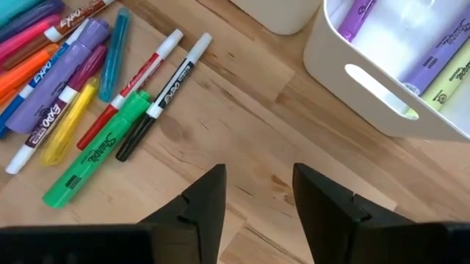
How far into the scene is the purple marker at (33, 108), counting from the camera (centimetres)? Answer: ~20.1 cm
Looking down the gripper's axis, how far ahead of the tips is the green marker at (81, 171) (centimetres)? Answer: ~7.7 cm
Side offset from my fingertips to the green marker at (81, 171) (centimetres)? Answer: left 14.3 cm
In the direction the gripper is pointing, how far off is the black-and-white pen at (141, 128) (centimetres)? Answer: ~9.8 cm
In image terms, is the purple marker at (33, 108) left of the end effector? Answer yes or no. Answer: yes
